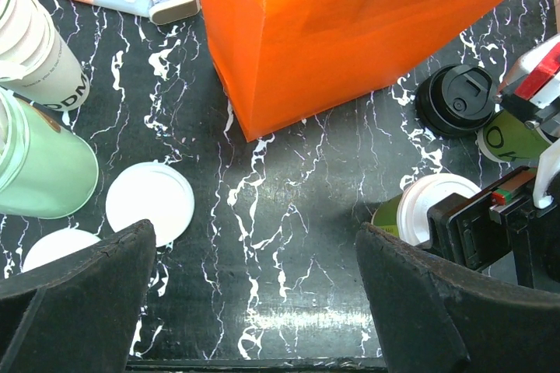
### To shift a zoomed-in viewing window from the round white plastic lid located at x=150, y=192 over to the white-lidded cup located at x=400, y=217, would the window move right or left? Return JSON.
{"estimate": "right"}

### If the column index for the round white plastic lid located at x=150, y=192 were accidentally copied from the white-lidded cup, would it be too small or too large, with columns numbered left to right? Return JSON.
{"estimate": "too large"}

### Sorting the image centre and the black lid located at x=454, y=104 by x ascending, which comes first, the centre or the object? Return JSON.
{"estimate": "the centre"}

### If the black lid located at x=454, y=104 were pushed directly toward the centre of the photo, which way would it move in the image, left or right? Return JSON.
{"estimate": "left"}

